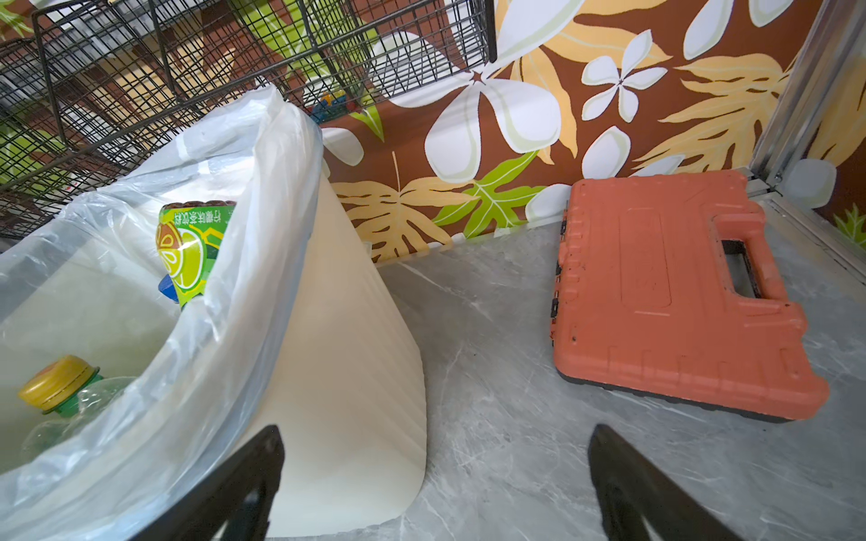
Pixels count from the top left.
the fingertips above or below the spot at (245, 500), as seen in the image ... above
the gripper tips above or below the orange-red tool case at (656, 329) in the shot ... below
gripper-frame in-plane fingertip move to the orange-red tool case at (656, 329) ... right 21 cm / down 8 cm
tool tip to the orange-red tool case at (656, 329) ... 28 cm
